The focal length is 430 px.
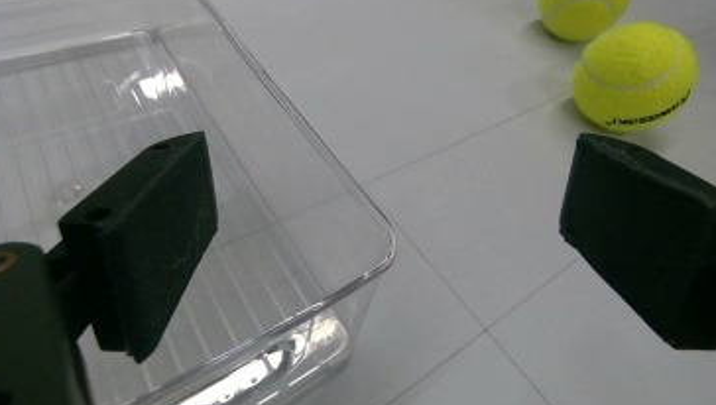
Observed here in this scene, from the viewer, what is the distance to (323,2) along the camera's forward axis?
0.340 m

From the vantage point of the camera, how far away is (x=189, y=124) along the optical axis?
0.234m

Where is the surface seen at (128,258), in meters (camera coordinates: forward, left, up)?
(0.068, 0.037, -0.009)

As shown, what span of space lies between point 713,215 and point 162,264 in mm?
92

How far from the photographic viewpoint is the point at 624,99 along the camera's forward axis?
24.7 centimetres

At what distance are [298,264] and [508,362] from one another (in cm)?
9.7

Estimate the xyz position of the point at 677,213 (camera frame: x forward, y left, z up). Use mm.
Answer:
(70, -53, -2)

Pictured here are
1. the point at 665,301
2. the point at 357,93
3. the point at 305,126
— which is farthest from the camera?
the point at 357,93

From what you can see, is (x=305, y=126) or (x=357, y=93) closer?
(x=305, y=126)

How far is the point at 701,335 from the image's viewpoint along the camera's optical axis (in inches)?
2.78

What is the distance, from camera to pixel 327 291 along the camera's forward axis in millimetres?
182

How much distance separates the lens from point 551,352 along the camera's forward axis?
0.179 metres

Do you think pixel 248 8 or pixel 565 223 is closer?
pixel 565 223

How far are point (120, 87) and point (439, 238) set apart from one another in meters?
0.201

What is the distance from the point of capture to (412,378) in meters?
0.165

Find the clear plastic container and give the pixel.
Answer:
[242,154]

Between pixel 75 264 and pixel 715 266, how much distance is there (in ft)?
0.325

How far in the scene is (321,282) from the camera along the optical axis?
18.4cm
